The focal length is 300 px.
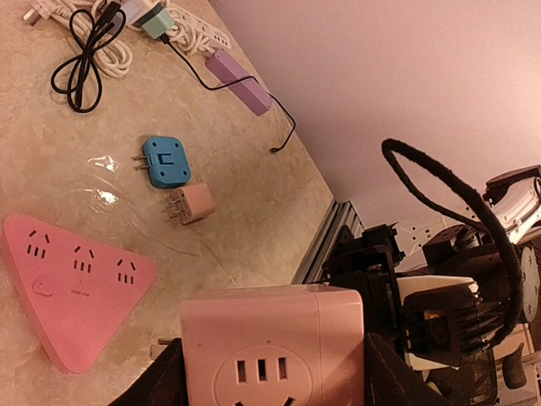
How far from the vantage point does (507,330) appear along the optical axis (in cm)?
8.9

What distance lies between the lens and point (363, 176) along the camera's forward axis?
0.770m

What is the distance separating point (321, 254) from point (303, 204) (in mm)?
108

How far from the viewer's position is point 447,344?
0.328ft

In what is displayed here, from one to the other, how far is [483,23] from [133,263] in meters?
0.791

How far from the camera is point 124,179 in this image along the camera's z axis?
1.008 feet

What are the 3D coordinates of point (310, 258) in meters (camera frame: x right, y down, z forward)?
(0.074, 0.103, 0.552)

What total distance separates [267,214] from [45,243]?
0.354 m

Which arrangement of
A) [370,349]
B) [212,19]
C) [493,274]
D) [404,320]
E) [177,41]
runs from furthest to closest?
[212,19] > [177,41] > [493,274] > [404,320] > [370,349]

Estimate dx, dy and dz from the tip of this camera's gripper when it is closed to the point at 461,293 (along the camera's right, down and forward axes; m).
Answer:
(0.075, -0.015, 0.005)

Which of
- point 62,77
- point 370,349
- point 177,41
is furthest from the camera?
point 177,41

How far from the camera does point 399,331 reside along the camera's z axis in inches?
6.12

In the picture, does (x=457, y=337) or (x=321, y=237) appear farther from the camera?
(x=321, y=237)

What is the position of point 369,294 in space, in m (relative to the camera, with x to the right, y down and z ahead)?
(0.059, 0.055, 0.167)

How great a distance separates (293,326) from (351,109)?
2.280 feet

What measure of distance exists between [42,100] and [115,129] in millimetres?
98

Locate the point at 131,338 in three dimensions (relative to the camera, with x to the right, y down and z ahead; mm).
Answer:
(-135, 130, 246)

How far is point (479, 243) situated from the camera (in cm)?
25.8

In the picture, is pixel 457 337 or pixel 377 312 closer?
pixel 457 337

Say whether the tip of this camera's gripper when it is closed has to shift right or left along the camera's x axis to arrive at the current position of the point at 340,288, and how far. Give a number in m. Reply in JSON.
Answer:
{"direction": "right", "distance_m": 0.023}

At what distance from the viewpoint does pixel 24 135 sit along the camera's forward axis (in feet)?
0.727

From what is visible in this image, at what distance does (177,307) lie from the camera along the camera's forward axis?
0.302 metres

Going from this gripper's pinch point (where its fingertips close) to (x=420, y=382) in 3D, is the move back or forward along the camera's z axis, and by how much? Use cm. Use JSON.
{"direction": "back", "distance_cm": 3.4}

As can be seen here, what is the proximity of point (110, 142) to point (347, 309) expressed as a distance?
1.046 feet

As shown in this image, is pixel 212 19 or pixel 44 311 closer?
pixel 44 311

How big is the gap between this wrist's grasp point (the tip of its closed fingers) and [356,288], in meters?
0.092

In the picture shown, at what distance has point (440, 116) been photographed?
0.615m
